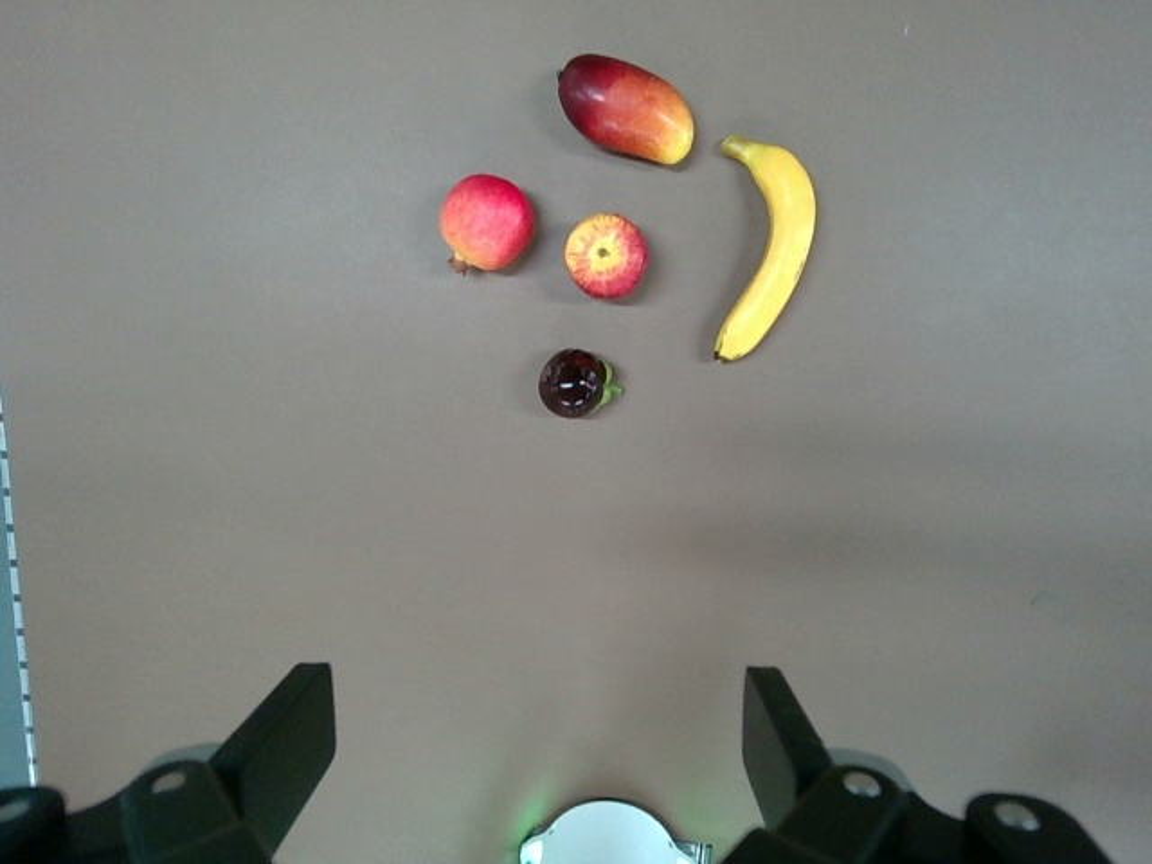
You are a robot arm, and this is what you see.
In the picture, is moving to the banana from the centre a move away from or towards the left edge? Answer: Away from
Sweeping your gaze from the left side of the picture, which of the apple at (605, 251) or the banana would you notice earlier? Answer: The apple
